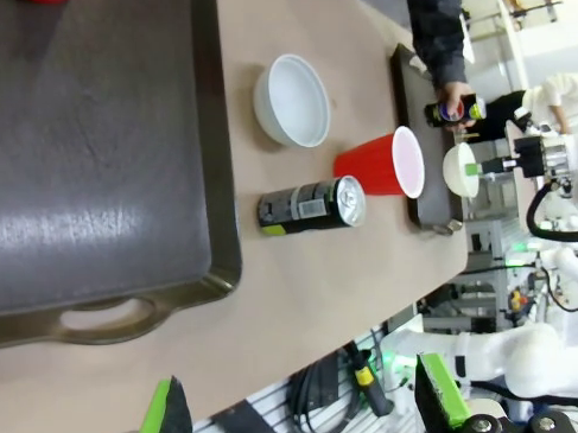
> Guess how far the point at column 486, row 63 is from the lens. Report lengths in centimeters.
386.0 cm.
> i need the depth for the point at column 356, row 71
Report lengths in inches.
28.3 in.
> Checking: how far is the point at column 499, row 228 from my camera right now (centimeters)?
269.7 cm.
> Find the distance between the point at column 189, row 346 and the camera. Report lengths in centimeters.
41.3 cm.
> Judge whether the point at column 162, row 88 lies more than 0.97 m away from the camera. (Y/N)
N.
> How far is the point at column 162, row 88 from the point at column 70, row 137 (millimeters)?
113 mm.
